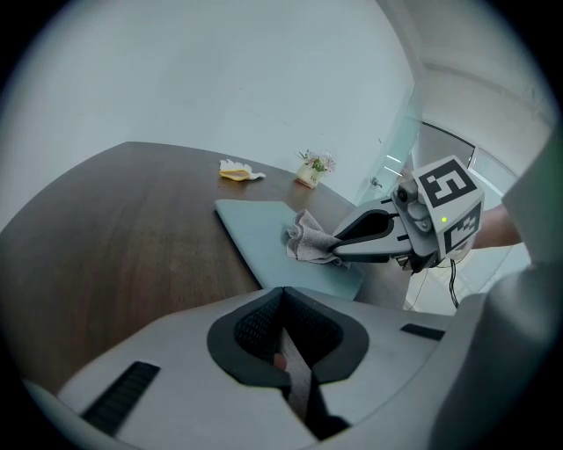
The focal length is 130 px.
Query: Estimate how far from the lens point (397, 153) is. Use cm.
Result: 142.8 cm
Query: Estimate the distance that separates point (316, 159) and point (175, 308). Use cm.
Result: 68.5 cm
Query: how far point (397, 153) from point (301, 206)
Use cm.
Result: 214.2 cm
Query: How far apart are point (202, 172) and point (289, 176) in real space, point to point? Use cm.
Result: 47.8 cm
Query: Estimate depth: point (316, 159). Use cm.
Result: 59.3 cm
